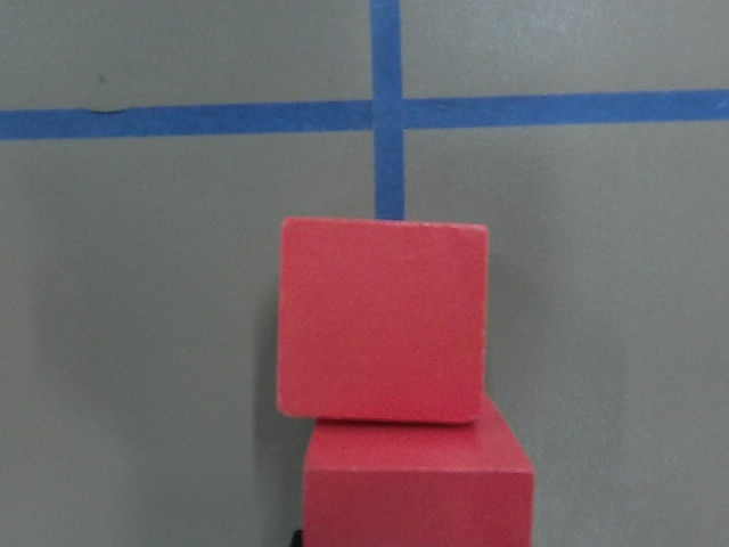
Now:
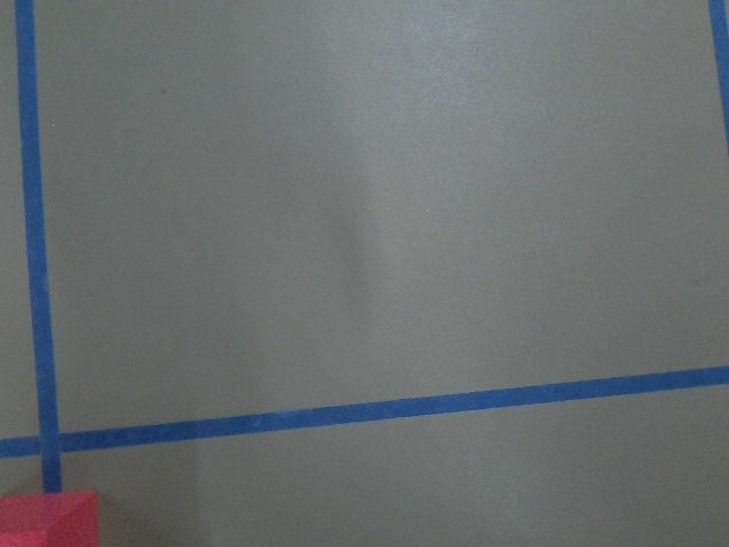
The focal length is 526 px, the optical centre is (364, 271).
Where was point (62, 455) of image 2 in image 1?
[405, 132]
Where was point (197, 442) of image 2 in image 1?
[618, 131]
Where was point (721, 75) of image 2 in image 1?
out of view
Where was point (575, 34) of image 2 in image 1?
out of view
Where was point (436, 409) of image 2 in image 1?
out of view
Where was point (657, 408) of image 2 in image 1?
out of view
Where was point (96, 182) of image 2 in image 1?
out of view
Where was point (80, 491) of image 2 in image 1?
[428, 194]
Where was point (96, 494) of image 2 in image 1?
[452, 200]
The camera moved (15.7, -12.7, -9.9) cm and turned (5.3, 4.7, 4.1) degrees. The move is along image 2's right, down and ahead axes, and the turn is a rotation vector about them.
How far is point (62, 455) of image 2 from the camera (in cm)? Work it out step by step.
Match in image 1: (405, 132)
Lens distortion: small
Corrected for the turn = (405, 132) rotated by (-5.3, -4.7, -4.1) degrees = (353, 182)
Shift in x = 353 - 62 = 291 px
Pixels from centre = 353 - 364 = -11 px
Depth = (focal length * move right - pixels from centre * move ahead) / shift = (526 * 15.7 - (-11) * (-9.9)) / 291 = (8258.2 - 108.9) / 291 = 8149.3 / 291 = 28.0 cm
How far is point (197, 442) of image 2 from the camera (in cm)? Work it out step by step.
Match in image 1: (618, 131)
Lens distortion: small
Corrected for the turn = (618, 131) rotated by (-5.3, -4.7, -4.1) degrees = (554, 171)
Shift in x = 554 - 197 = 357 px
Pixels from centre = 554 - 364 = 190 px
Depth = (focal length * move right - pixels from centre * move ahead) / shift = (526 * 15.7 - 190 * (-9.9)) / 357 = (8258.2 - (-1881)) / 357 = 10139.2 / 357 = 28.4 cm
